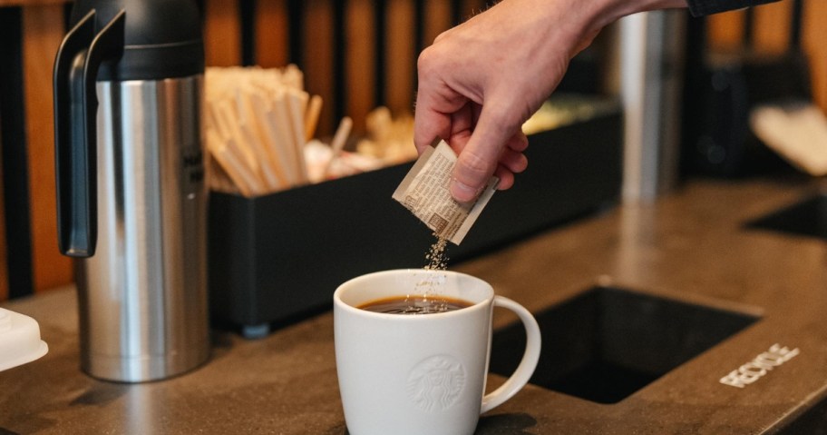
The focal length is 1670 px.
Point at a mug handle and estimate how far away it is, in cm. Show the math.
Location: (524, 363)
Endpoints: (501, 404), (527, 310)
Size in the image = √((527 − 501)² + (404 − 310)²) = 98 px
True size ≈ 6.6 cm
Distance from the camera = focal length × true size ÷ size in the image = 1670 × 6.6 ÷ 98 = 112.5 cm
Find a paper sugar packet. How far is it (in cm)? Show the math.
Location: (438, 194)
Endpoints: (416, 160), (467, 232)
Size in the image = √((467 − 416)² + (232 − 160)²) = 88 px
True size ≈ 5.9 cm
Distance from the camera = focal length × true size ÷ size in the image = 1670 × 5.9 ÷ 88 = 112.0 cm
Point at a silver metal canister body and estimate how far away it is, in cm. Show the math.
Location: (148, 235)
Endpoints: (140, 380), (159, 80)
Size in the image = √((159 − 140)² + (380 − 80)²) = 301 px
True size ≈ 21.3 cm
Distance from the camera = focal length × true size ÷ size in the image = 1670 × 21.3 ÷ 301 = 118.2 cm
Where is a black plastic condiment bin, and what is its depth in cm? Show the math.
Location: (383, 232)
Endpoints: (209, 276), (618, 160)
Size in the image = √((618 − 209)² + (276 − 160)²) = 425 px
True size ≈ 34.1 cm
Distance from the camera = focal length × true size ÷ size in the image = 1670 × 34.1 ÷ 425 = 134.0 cm
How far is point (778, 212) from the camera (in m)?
1.675
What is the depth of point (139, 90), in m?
1.154
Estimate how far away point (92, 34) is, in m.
1.139
